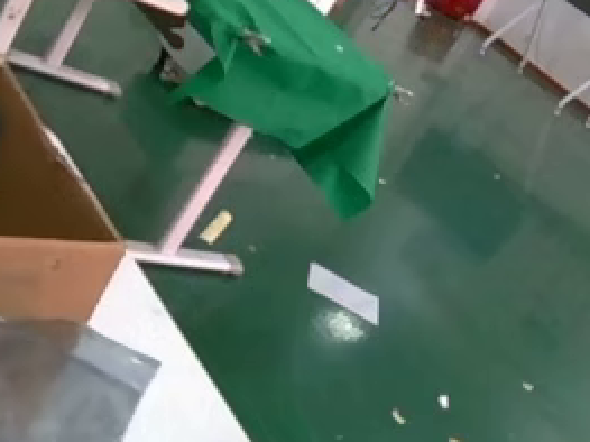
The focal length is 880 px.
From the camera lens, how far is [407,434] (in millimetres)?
2319

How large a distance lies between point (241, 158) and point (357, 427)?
1.348m

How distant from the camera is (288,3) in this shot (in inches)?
89.51

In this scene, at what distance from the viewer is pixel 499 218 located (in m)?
4.329

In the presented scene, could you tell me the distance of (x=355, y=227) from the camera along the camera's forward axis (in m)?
3.288

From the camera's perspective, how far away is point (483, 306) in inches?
130.09

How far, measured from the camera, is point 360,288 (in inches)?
113.30

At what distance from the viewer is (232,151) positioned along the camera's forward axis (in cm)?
216.4

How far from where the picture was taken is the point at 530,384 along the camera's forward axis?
296.8 centimetres

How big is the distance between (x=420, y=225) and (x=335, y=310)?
1104 millimetres

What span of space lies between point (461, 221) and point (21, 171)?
348.8 centimetres

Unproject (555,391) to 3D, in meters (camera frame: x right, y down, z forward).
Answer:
(0.898, 0.586, 3.014)

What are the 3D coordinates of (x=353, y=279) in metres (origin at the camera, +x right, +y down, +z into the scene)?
(0.197, 0.190, 2.928)

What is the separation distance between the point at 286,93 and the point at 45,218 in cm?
139.7

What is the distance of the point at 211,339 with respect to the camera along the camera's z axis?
7.223 feet

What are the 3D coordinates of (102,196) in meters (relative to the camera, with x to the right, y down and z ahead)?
(-0.534, -0.072, 2.488)
